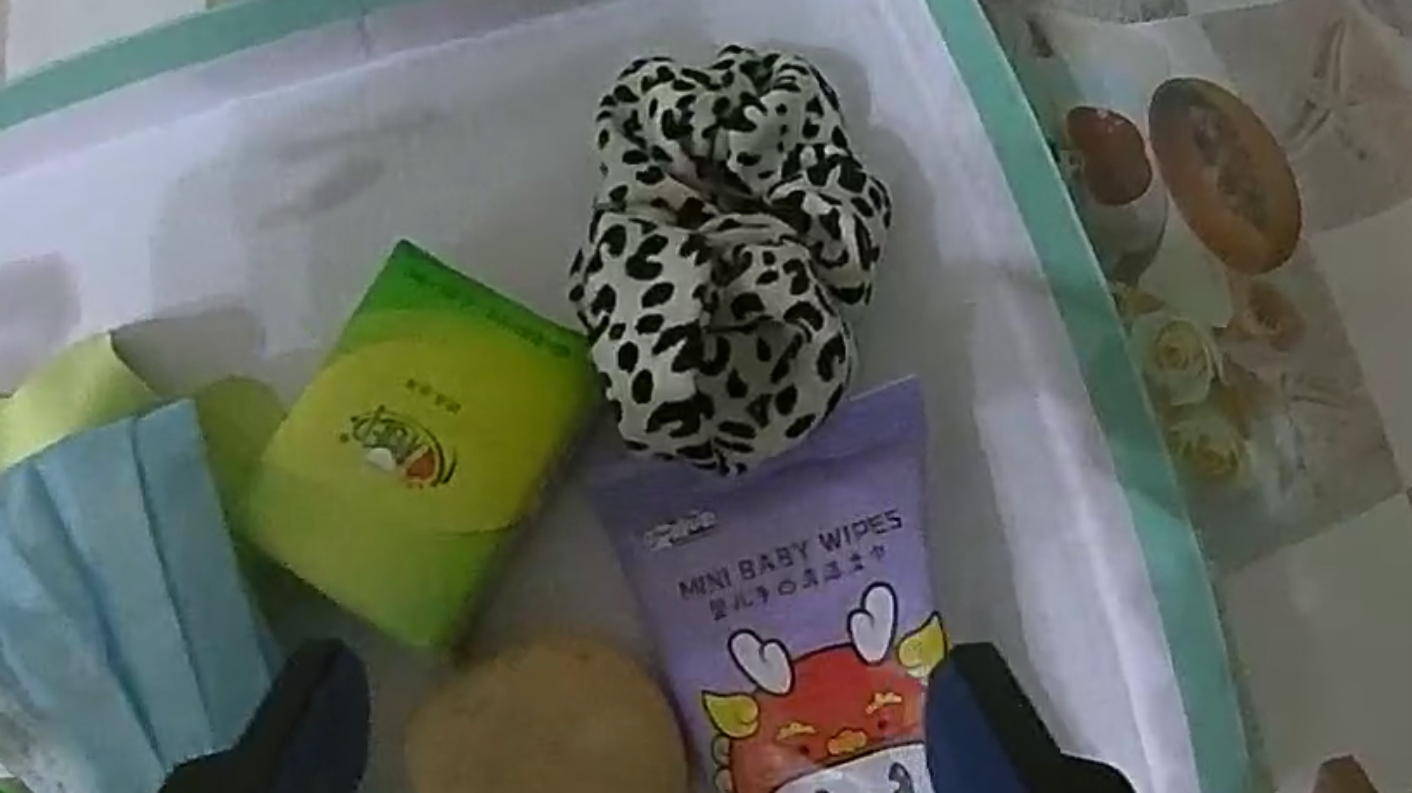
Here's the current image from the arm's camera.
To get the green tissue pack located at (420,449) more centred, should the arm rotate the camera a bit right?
No
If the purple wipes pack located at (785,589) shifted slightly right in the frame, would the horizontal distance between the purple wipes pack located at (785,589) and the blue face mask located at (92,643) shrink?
No
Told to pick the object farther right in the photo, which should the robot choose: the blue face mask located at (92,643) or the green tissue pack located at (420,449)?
The green tissue pack
